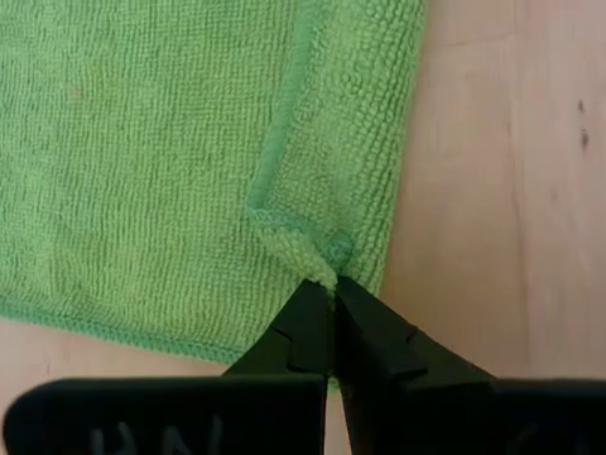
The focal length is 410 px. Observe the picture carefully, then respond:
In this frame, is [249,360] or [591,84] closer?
[249,360]

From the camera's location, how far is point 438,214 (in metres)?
0.11

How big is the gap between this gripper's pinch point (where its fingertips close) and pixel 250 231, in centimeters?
3.0

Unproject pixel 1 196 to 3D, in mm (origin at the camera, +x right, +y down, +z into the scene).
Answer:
(-104, -11, 136)

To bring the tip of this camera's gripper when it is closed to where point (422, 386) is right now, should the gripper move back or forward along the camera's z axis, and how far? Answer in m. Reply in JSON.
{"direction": "back", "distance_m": 0.054}

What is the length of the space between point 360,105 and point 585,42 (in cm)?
5.5

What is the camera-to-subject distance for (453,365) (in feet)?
0.21

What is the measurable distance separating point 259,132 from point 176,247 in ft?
0.14

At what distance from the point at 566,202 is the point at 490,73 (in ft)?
0.12

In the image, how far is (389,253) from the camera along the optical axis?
0.11 metres

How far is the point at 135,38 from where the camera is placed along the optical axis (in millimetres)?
126

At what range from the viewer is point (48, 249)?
13.2 centimetres

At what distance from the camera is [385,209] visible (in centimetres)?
10.7

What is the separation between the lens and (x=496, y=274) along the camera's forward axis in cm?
10.5

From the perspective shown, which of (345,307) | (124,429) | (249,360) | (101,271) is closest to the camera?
(124,429)

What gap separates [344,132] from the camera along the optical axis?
0.11m

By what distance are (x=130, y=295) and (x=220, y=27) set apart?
8.6 centimetres

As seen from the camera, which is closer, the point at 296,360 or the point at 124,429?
the point at 124,429

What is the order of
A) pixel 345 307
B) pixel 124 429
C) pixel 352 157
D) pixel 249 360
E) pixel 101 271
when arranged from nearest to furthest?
pixel 124 429 < pixel 249 360 < pixel 345 307 < pixel 352 157 < pixel 101 271

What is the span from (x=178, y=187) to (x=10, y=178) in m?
0.06

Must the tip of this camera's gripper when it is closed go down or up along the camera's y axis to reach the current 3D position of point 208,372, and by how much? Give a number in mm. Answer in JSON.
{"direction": "down", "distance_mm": 23}

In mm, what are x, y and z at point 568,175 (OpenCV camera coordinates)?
(65, -13, 101)

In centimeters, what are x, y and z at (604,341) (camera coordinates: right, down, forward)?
(7.2, 2.7, 9.9)

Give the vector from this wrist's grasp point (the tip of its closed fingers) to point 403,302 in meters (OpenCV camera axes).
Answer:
(0.020, 0.000, 0.000)

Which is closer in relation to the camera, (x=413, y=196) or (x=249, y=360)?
(x=249, y=360)

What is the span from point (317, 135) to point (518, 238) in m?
0.06

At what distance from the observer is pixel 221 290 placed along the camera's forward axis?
0.12 metres
